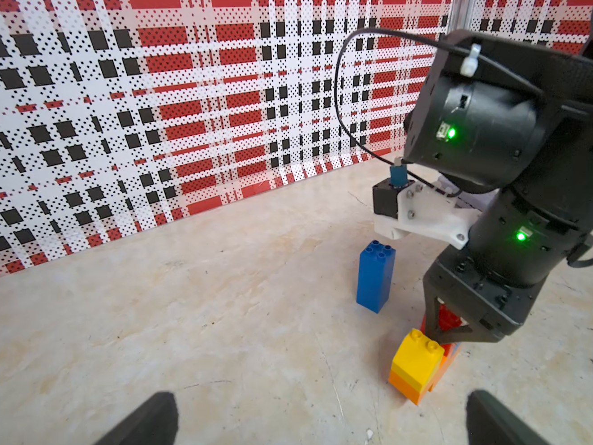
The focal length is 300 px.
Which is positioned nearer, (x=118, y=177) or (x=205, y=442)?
(x=205, y=442)

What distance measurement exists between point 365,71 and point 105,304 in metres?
0.66

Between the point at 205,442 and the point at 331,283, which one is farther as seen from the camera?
the point at 331,283

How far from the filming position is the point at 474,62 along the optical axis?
5.76 inches

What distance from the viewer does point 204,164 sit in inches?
23.98

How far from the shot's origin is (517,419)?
0.07 metres

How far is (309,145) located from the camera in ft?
2.36

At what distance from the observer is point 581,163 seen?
0.15m

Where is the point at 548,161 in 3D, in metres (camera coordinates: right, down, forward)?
(0.141, -0.032, 0.159)

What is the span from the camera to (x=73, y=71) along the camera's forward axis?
450 mm

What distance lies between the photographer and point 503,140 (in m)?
0.15

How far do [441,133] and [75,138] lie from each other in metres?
0.53

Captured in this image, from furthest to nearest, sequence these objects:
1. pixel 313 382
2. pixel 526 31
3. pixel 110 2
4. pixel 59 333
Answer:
pixel 526 31, pixel 110 2, pixel 59 333, pixel 313 382

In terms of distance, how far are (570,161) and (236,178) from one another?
0.58 m

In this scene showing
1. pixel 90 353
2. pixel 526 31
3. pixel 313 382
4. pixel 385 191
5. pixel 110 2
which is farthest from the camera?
pixel 526 31

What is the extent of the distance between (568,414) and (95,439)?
43.9 cm

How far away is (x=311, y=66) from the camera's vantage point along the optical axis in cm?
63.1

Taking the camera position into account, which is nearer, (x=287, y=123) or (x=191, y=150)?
(x=191, y=150)

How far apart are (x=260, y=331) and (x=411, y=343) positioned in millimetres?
178

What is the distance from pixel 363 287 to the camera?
36.7 cm

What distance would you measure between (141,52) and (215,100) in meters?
0.13

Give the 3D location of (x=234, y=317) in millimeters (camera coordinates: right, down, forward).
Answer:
(-76, 112, 383)

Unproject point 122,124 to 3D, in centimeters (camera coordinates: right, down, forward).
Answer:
(-27.5, -14.5, 50.9)
